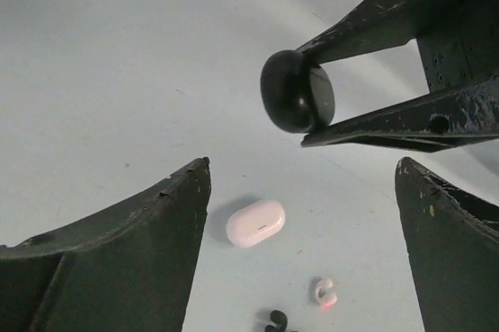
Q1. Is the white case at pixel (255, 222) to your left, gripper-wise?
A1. yes

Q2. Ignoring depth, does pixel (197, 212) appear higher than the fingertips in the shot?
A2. no

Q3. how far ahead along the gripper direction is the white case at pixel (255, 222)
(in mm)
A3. 99 mm

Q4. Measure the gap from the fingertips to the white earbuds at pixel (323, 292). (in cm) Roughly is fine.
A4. 34 cm

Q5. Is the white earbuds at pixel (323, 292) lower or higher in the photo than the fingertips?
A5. lower

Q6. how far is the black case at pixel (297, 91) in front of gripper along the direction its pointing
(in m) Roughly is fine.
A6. 0.04 m

